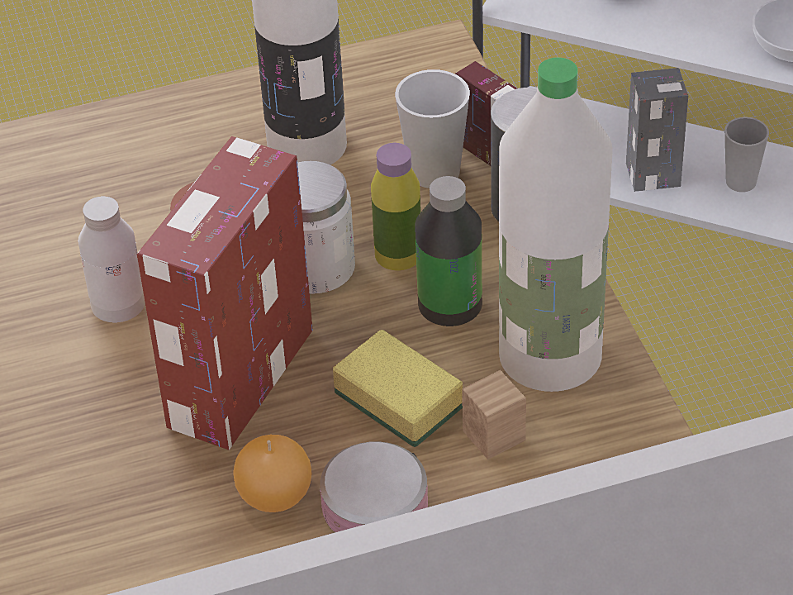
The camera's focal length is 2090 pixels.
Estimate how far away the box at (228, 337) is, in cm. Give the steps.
Physical size ~ 23.3 cm
Edges: (212, 160), (238, 436)
Size in the image = sqrt((238 - 212)**2 + (436 - 160)**2) = 277 px
Depth = focal length * physical size / size in the image = 2090 * 23.3 / 277 = 175.8 cm
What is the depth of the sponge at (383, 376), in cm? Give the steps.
Physical size ~ 10.0 cm
Edges: (349, 353), (446, 420)
Size in the image = sqrt((446 - 349)**2 + (420 - 353)**2) = 118 px
Depth = focal length * physical size / size in the image = 2090 * 10.0 / 118 = 177.1 cm
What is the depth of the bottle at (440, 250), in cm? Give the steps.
Physical size ~ 5.5 cm
Edges: (416, 251), (480, 250)
Size in the image = sqrt((480 - 416)**2 + (251 - 250)**2) = 64 px
Depth = focal length * physical size / size in the image = 2090 * 5.5 / 64 = 179.6 cm
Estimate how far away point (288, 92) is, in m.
1.896
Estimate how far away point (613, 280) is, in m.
3.135
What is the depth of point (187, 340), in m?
1.645
